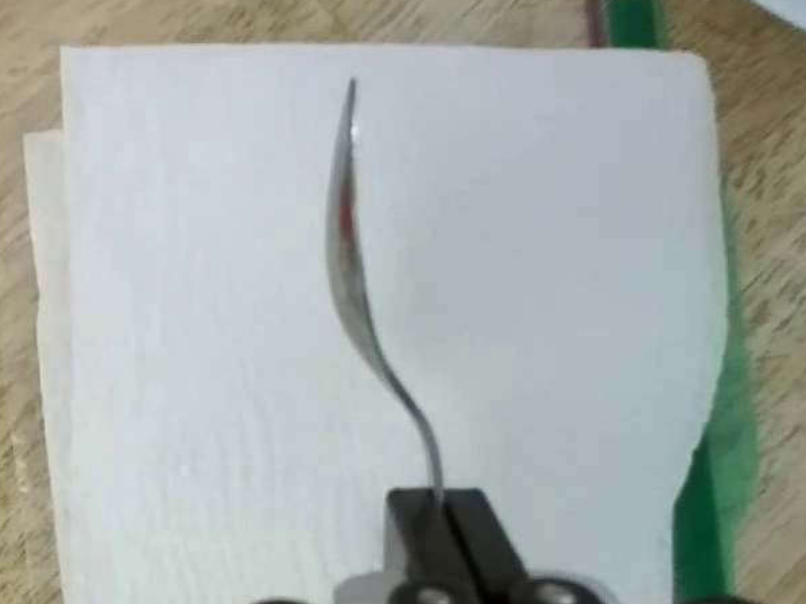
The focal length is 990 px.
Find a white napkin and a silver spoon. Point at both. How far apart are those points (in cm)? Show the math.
White napkin: pixel (232, 434), depth ≈ 24.1 cm
Silver spoon: pixel (345, 273), depth ≈ 24.0 cm
Difference across the image ≈ 4.8 cm
Depth difference = 24.1 − 24.0 = 0.1 cm
Total distance = √(difference across the image² + depth difference²) = √(4.8² + 0.1²) = 4.8 cm
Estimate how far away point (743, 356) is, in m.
0.246
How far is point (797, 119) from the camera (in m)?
0.248
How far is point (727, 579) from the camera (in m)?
0.243
